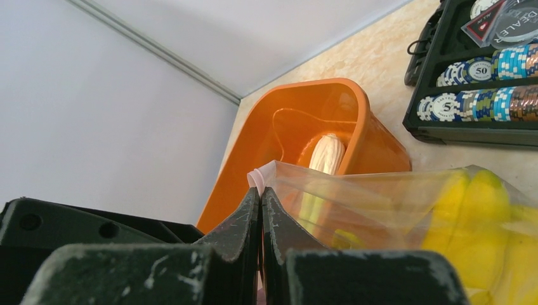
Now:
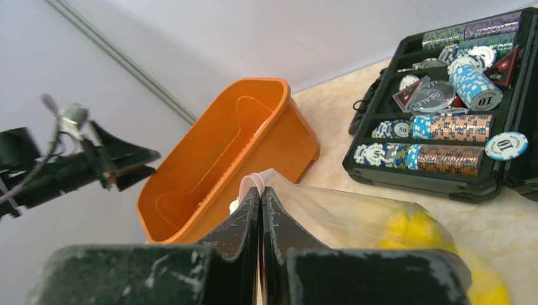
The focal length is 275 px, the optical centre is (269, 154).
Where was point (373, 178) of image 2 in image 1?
[445, 137]
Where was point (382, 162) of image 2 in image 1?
[456, 116]
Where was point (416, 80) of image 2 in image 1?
[496, 0]
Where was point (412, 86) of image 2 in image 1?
[491, 9]
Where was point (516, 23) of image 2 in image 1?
out of view
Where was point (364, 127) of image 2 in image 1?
[426, 75]
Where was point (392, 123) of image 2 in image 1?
[465, 64]
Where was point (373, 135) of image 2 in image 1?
[439, 83]
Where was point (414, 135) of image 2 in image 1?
[500, 75]
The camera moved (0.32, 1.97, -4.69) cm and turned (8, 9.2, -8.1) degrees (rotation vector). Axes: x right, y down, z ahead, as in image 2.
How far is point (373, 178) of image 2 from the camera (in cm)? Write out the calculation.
Match in image 1: (445, 137)
Lens distortion: small
Without the rotation = (445, 137) rotated by (-8, -9.2, 8.1) degrees = (387, 195)
Parallax in y = 195 − 178 = 17 px
Pixels from centre = 195 − 154 = 41 px
Depth = (focal length × move down − pixels from centre × move ahead) / parallax = (275 × 1.97 − 41 × (-4.69)) / 17 = (541.75 − (-192.29)) / 17 = 734.04 / 17 = 43.2 cm
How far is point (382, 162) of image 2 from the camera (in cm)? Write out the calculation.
Match in image 1: (456, 116)
Lens distortion: small
Without the rotation = (456, 116) rotated by (-8, -9.2, 8.1) degrees = (397, 178)
Parallax in y = 178 − 162 = 16 px
Pixels from centre = 178 − 154 = 24 px
Depth = (focal length × move down − pixels from centre × move ahead) / parallax = (275 × 1.97 − 24 × (-4.69)) / 16 = (541.75 − (-112.56)) / 16 = 654.31 / 16 = 40.9 cm
